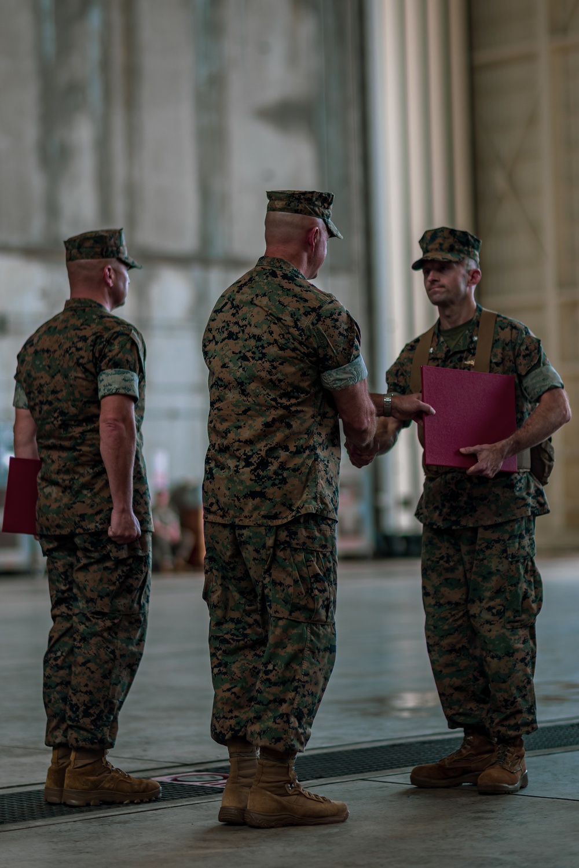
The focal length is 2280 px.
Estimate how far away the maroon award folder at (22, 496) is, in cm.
841.3
